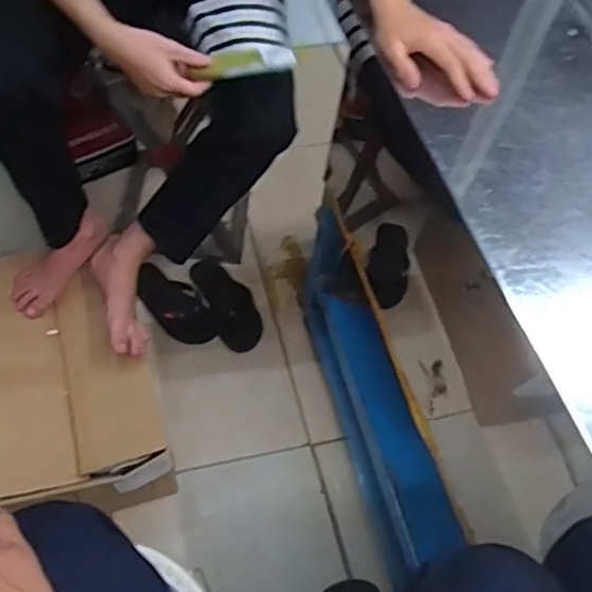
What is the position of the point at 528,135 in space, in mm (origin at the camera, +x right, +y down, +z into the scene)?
(262, -183, 764)

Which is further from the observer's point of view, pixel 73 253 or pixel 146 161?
pixel 146 161

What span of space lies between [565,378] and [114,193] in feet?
4.00

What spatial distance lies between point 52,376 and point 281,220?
69.3 centimetres

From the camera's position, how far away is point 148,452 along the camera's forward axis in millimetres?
1048

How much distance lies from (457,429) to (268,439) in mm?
399

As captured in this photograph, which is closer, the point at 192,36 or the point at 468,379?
the point at 192,36

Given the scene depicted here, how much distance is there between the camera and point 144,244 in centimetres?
110.9

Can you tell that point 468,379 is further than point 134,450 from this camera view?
Yes

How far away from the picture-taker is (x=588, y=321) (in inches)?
25.14

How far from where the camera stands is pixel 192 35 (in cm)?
100.6

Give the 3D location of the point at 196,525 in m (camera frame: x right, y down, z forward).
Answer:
(-0.183, 0.418, 1.198)

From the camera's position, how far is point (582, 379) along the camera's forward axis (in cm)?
60.7

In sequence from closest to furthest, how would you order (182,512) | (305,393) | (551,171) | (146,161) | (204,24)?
(551,171), (204,24), (182,512), (305,393), (146,161)

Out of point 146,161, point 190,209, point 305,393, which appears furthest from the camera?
point 146,161

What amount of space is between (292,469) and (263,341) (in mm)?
282

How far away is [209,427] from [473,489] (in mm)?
536

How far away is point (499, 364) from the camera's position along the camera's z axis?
138.3 cm

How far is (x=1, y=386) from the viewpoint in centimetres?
110.5

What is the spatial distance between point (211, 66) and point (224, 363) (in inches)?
27.13

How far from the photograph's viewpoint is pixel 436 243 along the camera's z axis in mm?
1601

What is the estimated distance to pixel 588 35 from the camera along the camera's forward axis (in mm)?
892

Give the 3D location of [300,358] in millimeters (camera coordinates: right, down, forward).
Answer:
(9, 133, 1406)
